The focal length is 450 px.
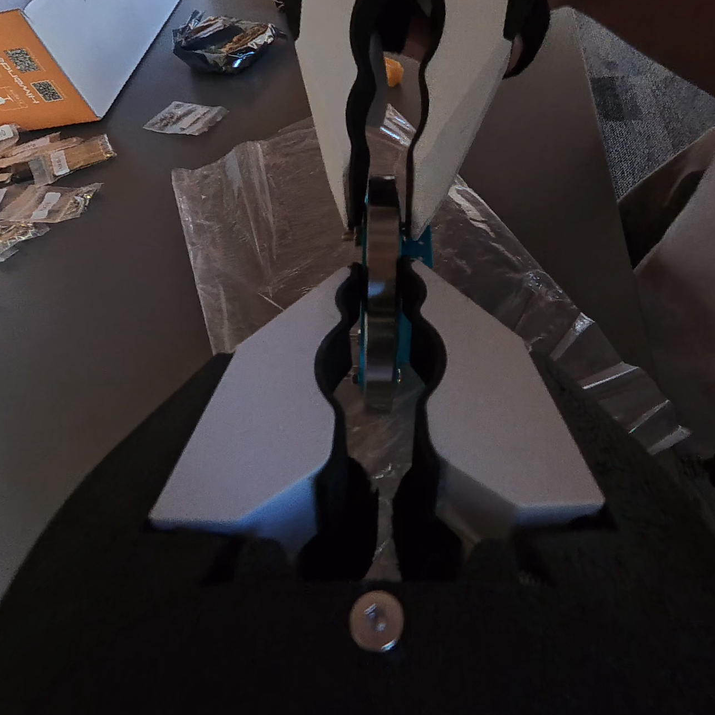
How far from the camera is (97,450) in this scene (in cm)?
22.7

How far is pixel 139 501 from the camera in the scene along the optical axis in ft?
0.233

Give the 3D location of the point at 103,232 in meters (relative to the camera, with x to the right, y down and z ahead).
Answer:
(-0.169, -0.087, 0.307)

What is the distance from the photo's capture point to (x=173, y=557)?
6.4 centimetres

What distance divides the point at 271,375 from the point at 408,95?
0.319m

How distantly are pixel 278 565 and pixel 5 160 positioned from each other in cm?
43.5

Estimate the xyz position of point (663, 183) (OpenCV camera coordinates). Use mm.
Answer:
(285, -164, 382)

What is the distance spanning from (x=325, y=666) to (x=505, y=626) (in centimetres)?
2.0

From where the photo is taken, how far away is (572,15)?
342 millimetres

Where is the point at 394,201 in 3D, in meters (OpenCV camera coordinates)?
(0.012, -0.052, 0.140)

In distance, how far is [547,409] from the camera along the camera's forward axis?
0.265 feet

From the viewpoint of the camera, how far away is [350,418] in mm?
210

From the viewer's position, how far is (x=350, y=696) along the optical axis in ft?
0.159

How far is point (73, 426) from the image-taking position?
237 mm

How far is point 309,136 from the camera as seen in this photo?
12.53 inches
